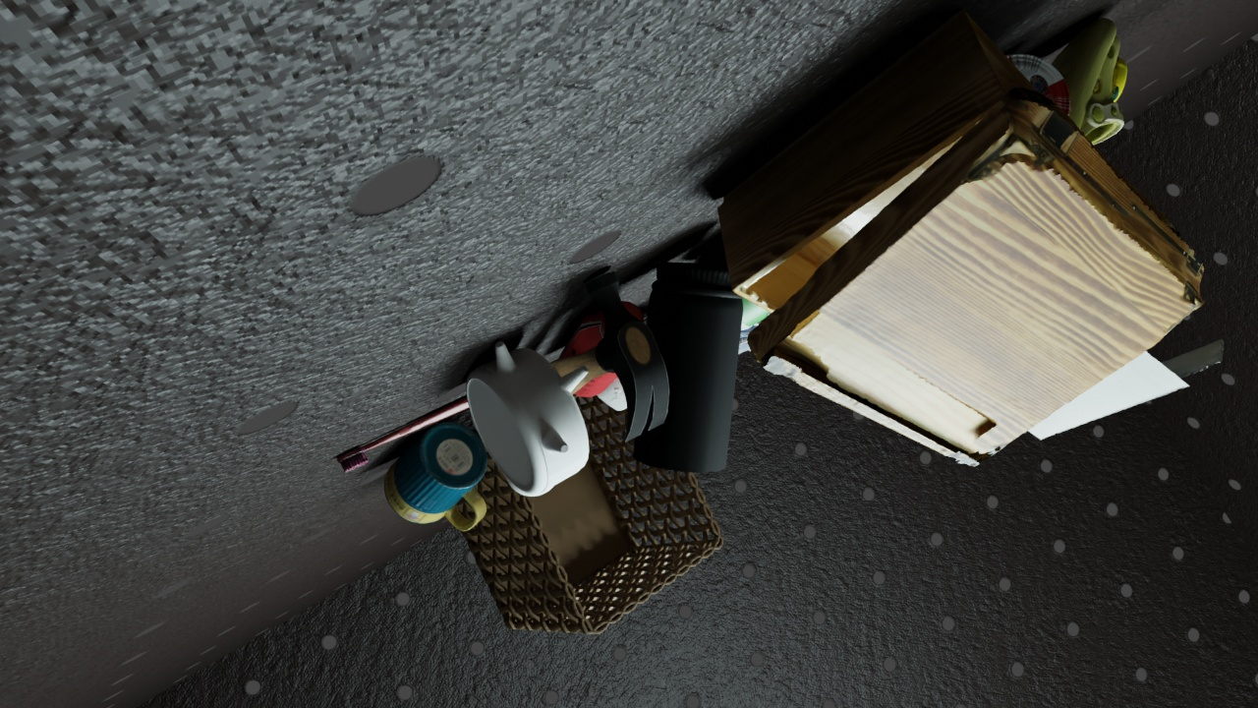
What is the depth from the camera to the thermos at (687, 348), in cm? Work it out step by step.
Edges: (710, 253), (687, 473)
Actual size parallel to the image plane ≈ 20.0 cm
Size in pixels = √((710 − 687)² + (473 − 253)²) = 221 px
Focal length ≈ 900 px
Distance from the camera = focal length × actual size ÷ size in pixels = 900 × 20.0 ÷ 221 = 81.4 cm
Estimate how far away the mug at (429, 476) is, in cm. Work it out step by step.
Edges: (459, 423), (459, 530)
Actual size parallel to the image plane ≈ 11.8 cm
Size in pixels = 530 − 423 = 107 px
Distance from the camera = focal length × actual size ÷ size in pixels = 900 × 11.8 ÷ 107 = 99.3 cm
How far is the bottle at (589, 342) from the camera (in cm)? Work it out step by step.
Edges: (624, 301), (581, 397)
Actual size parallel to the image plane ≈ 10.3 cm
Size in pixels = √((624 − 581)² + (397 − 301)²) = 105 px
Distance from the camera = focal length × actual size ÷ size in pixels = 900 × 10.3 ÷ 105 = 88.3 cm
